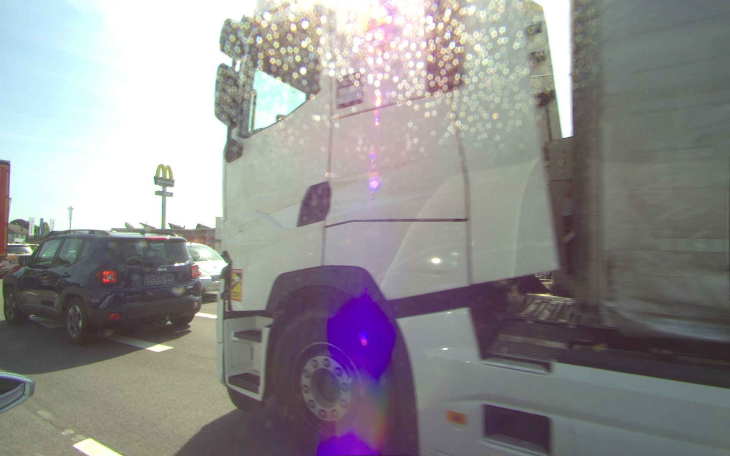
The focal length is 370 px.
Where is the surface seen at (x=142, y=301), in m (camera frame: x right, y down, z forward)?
(-3.31, 0.95, 5.54)

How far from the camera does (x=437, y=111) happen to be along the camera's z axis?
2.12 metres

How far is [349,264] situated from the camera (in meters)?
2.38

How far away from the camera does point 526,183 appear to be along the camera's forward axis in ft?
6.03

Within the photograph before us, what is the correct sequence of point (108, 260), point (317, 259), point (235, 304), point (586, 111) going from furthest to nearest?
point (235, 304)
point (108, 260)
point (317, 259)
point (586, 111)

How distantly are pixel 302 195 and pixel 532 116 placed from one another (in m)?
1.52

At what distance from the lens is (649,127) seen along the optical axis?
1576 millimetres

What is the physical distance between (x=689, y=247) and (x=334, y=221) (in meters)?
1.79

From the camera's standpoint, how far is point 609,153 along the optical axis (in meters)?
1.67

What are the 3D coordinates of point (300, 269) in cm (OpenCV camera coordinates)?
(-45, 23, 259)

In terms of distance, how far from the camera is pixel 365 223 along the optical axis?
7.73 ft

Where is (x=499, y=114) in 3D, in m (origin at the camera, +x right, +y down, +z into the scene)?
(0.68, -0.59, 1.91)

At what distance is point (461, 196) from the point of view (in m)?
2.06

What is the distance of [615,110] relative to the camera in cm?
164

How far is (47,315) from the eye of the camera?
621 centimetres

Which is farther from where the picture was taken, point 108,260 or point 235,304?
point 235,304

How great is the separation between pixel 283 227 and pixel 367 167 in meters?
0.80

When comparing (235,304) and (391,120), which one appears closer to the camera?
(391,120)

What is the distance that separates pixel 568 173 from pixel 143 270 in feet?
18.7

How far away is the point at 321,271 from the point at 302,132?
947 millimetres

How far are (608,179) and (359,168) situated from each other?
136 cm

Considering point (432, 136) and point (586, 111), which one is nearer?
point (586, 111)

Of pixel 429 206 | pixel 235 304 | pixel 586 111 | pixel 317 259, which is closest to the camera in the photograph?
pixel 586 111
